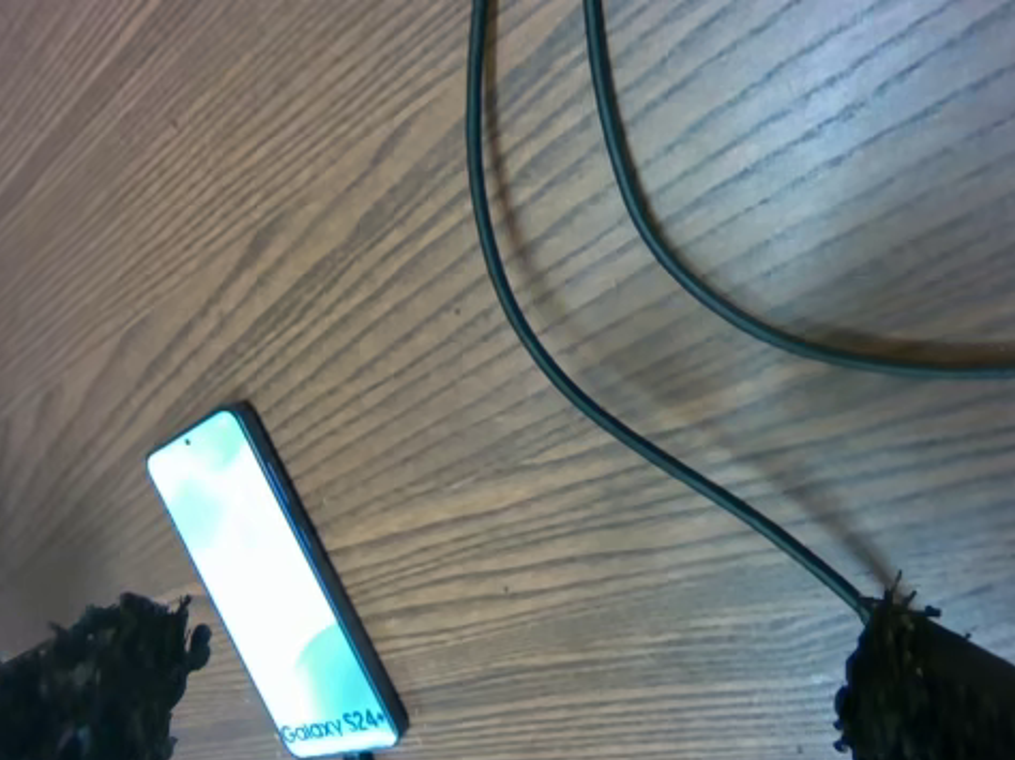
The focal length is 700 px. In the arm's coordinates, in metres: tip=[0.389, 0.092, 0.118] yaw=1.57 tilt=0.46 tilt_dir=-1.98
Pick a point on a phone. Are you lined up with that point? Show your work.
Phone: pixel (219, 478)
Where the gripper would land: (704, 403)
Error right in the image ~ -0.201 m
Error up in the image ~ -0.057 m
Image right, in the arm's axes = (cos(yaw), sin(yaw)) = (cos(1.57), sin(1.57)) = (0.001, 1.000)
Image up, in the arm's axes = (-sin(yaw), cos(yaw)) = (-1.000, 0.001)
Move = error right * image right + error up * image up = -0.201 * (0.001, 1.000) + (-0.057) * (-1.000, 0.001) = (0.057, -0.201) m
Goal = tip + move = (0.389, 0.092) + (0.057, -0.201) = (0.446, -0.109) m
Length of the move = sqrt(0.057**2 + (-0.201)**2) = 0.209 m
Lined up (within 0.02 m)? 0.209 >= 0.02, so no
